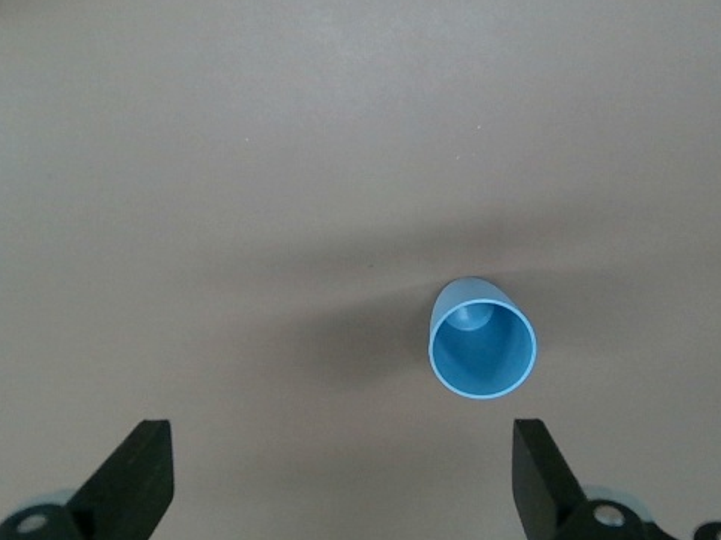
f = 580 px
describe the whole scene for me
A single blue cup sits on a plain greyish surface, with its open rim facing the camera. Two black gripper fingers, spread apart, come in from the bottom corners. Soft shadows fall across the surface around the cup.
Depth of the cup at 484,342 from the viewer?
0.506 m
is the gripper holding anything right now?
No, it's empty.
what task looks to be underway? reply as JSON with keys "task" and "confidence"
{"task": "possibly approaching the blue cup to pick it up", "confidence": "low"}
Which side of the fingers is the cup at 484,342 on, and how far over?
0.100 m right
